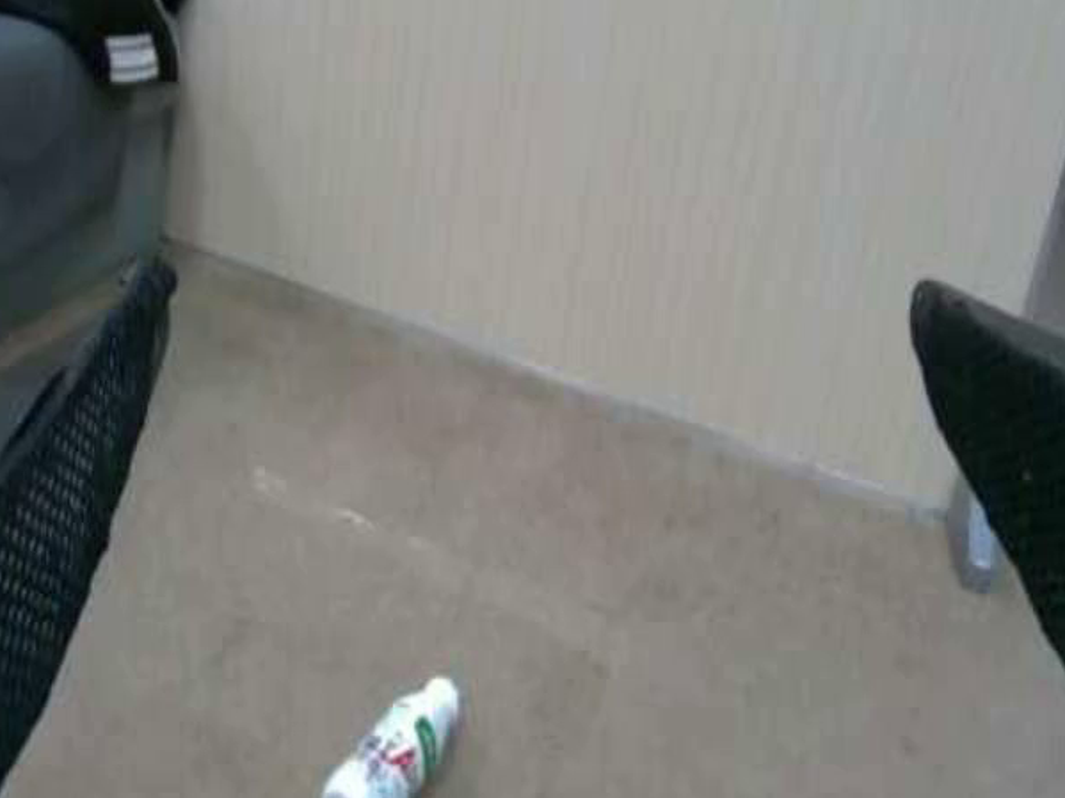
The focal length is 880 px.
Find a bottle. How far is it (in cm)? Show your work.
Location: (392, 770)
Edge pixels: (361, 741), (424, 790)
Apparent size = sqrt((424 - 361)^2 + (790 - 741)^2) = 80 px
Actual size: about 5.6 cm
Distance = focal length * actual size / apparent size = 880 * 5.6 / 80 = 61.6 cm
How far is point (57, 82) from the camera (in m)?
1.044
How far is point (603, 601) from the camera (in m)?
0.901
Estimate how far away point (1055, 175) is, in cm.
105.4
